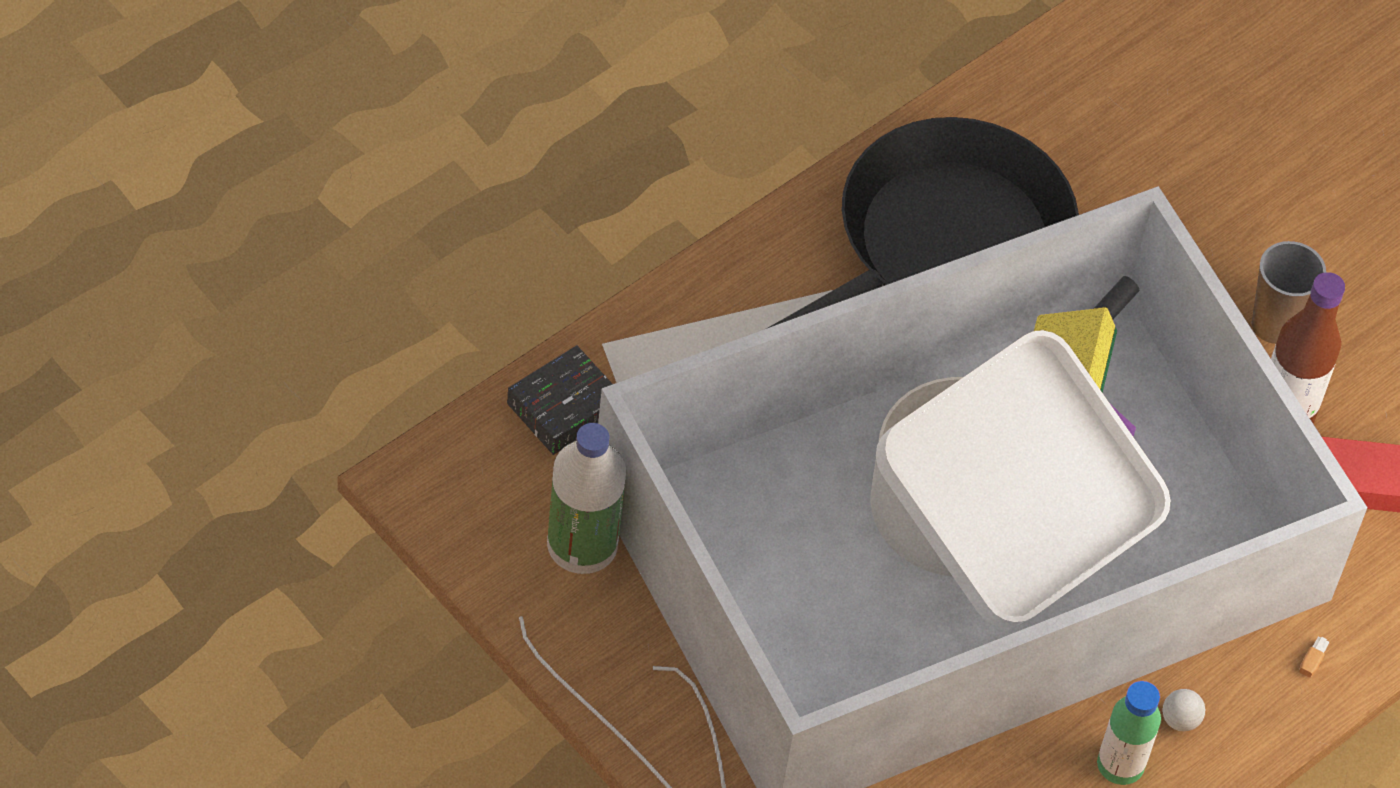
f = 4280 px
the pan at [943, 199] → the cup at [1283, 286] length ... 0.4 meters
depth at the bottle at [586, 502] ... 4.0 meters
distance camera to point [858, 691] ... 4.0 meters
